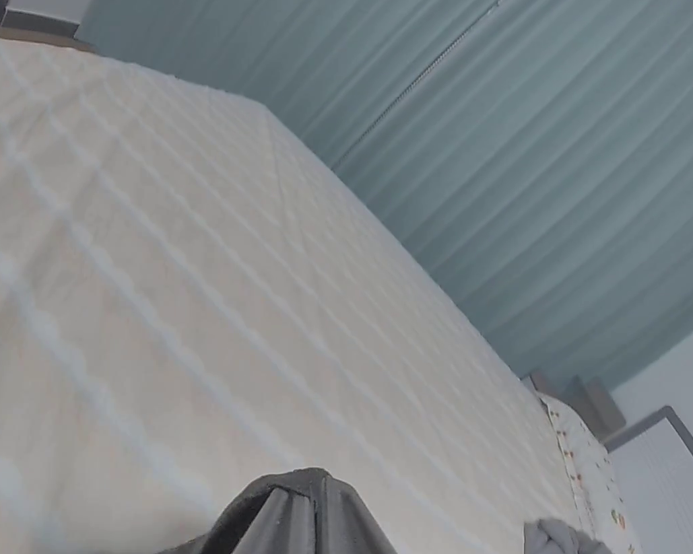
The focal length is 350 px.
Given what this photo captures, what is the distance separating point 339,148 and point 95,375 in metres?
1.337

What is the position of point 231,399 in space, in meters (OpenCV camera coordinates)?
(-0.089, 0.095, 0.251)

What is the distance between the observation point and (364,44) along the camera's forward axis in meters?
1.228

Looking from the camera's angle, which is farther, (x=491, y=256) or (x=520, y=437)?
(x=491, y=256)

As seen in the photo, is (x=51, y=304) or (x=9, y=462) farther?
(x=51, y=304)

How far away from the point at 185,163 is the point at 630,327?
1860 mm

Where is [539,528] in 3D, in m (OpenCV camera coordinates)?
(0.327, 0.401, 0.449)

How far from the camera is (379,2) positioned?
45.80 inches

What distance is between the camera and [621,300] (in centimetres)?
135.6

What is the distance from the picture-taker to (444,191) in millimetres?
1359

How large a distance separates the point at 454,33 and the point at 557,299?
1.151m

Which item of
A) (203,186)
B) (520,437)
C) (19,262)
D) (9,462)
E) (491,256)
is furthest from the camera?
(491,256)

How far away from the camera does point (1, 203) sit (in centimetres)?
19.1

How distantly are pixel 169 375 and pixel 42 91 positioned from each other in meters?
0.395

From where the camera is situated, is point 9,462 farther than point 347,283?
No

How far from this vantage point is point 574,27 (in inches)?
41.42

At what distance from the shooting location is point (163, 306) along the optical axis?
26.1 centimetres

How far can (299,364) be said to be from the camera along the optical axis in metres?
0.345

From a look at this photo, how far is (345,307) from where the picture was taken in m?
0.511

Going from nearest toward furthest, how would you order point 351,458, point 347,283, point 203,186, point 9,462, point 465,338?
point 9,462 < point 351,458 < point 203,186 < point 347,283 < point 465,338

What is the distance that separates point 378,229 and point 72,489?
970 millimetres

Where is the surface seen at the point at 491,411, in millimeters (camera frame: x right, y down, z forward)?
(326, 292, 715)

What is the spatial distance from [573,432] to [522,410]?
0.326 m
